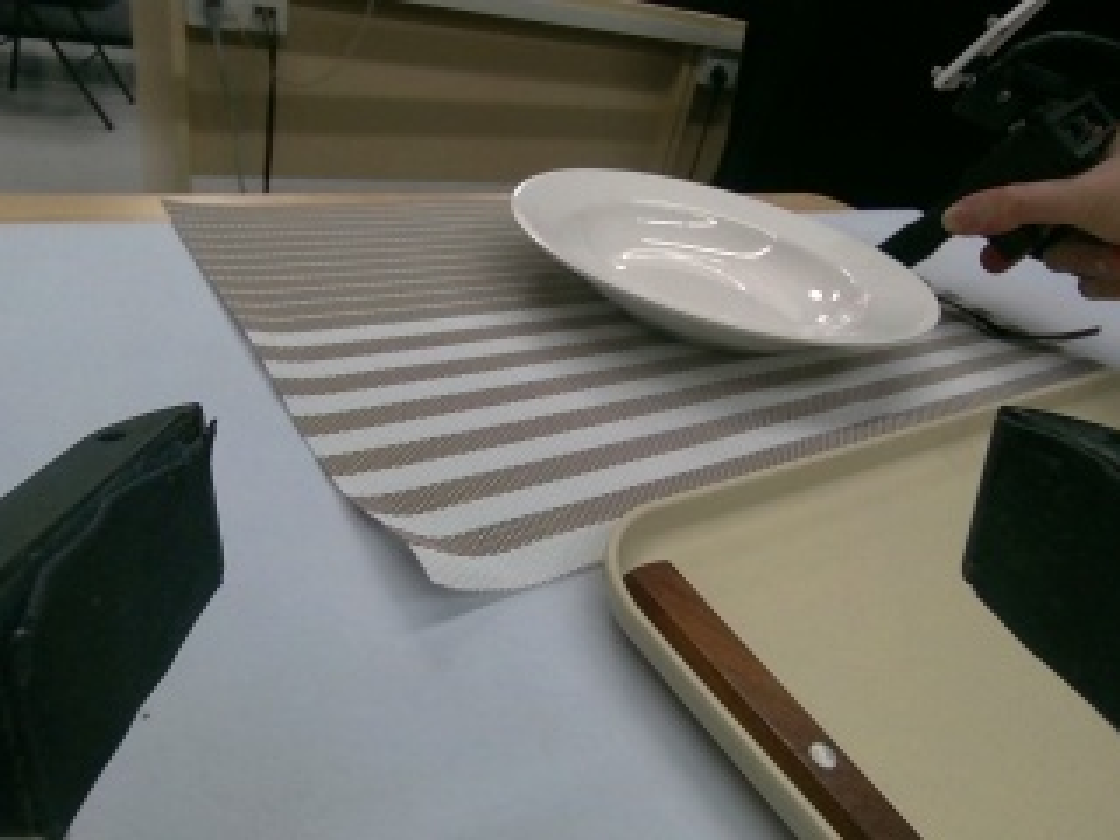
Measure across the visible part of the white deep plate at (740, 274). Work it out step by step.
Physical size ≈ 19.4 cm
Edges: (515, 213), (931, 326)
Size in pixels = √((931 - 515)² + (326 - 213)²) = 431 px
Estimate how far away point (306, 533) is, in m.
0.208
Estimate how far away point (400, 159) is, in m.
1.620
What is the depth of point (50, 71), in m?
3.221
